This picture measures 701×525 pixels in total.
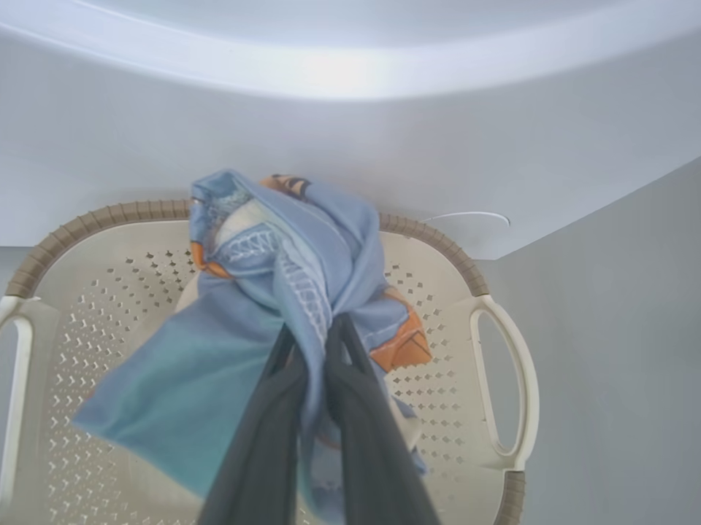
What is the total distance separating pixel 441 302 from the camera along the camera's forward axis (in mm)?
274

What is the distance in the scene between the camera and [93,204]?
21.6 centimetres

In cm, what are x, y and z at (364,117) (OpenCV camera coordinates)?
(0.7, -7.4, 18.1)

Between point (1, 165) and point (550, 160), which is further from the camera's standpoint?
point (550, 160)

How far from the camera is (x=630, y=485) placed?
38.8cm

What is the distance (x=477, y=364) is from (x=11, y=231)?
0.343 meters

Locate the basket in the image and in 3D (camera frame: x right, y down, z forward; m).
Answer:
(103, 215), at (-0.144, -0.027, 0.197)

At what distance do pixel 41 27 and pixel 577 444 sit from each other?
525 millimetres

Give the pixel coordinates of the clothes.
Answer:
[299, 249]

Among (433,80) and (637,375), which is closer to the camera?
(433,80)

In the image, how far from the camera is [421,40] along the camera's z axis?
0.157 meters

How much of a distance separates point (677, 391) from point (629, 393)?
0.285 feet

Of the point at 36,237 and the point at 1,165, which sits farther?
the point at 36,237

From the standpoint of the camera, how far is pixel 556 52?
16.0 cm

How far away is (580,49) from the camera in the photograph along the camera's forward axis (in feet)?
0.520

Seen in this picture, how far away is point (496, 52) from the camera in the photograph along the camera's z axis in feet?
0.532

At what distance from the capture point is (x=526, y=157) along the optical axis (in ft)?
0.793

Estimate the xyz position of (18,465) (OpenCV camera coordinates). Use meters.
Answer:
(-0.172, 0.106, 0.169)
